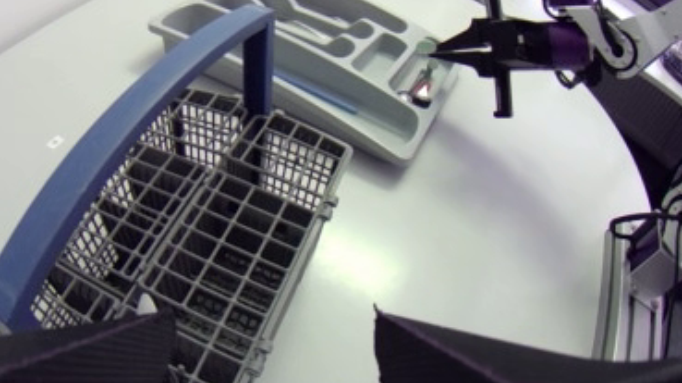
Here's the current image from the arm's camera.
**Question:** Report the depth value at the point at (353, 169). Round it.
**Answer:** 44 cm.

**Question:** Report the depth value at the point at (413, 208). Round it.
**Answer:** 43 cm.

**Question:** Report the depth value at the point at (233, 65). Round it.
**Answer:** 44 cm.

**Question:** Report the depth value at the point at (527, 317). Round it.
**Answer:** 38 cm.

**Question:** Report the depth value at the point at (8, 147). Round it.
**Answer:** 36 cm.

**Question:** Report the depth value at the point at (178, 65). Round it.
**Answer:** 16 cm.

